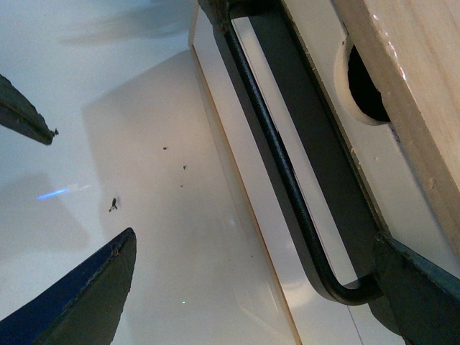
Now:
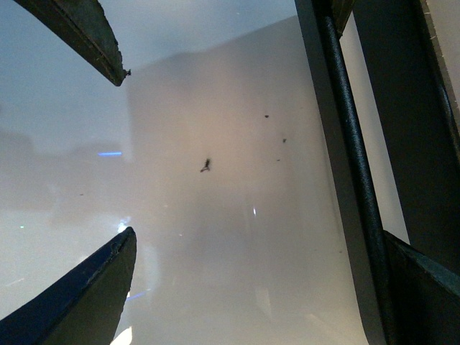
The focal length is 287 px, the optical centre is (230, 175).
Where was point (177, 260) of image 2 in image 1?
hidden
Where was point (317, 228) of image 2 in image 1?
[227, 239]
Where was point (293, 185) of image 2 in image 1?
[199, 205]
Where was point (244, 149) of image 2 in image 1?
[148, 181]
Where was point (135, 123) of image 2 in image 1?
[37, 177]
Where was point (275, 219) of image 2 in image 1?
[187, 240]
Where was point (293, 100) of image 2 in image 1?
[188, 129]
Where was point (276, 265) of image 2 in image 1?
[195, 282]
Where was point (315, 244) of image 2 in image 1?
[228, 254]
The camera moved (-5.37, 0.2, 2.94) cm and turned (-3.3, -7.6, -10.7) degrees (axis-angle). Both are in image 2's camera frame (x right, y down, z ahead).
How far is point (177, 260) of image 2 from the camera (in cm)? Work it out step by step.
Match in image 1: hidden, so can't triangulate
Estimated depth ≈ 23.8 cm
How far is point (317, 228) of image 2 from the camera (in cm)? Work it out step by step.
Match in image 1: (227, 239)
Lens distortion: small
Without the rotation = (227, 239) rotated by (3.3, 7.6, 10.7) degrees = (255, 224)
Parallax in x = 255 - 317 = -62 px
Pixels from centre = 255 - 230 = 25 px
Depth = (focal length * move right - pixels from centre * move ahead) / parallax = (287 * (-5.37) - 25 * 2.94) / (-62) = (-1541.19 - 73.5) / (-62) = -1614.69 / (-62) = 26.0 cm
